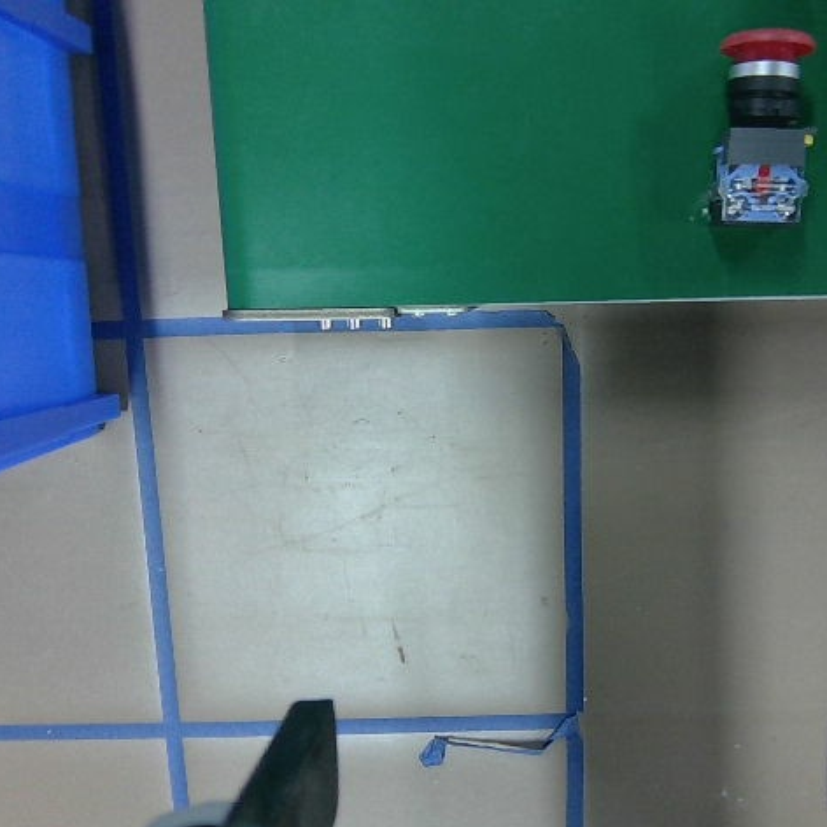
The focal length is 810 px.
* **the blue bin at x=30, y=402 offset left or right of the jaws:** 9.9 in left.
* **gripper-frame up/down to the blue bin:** 1.7 in up.
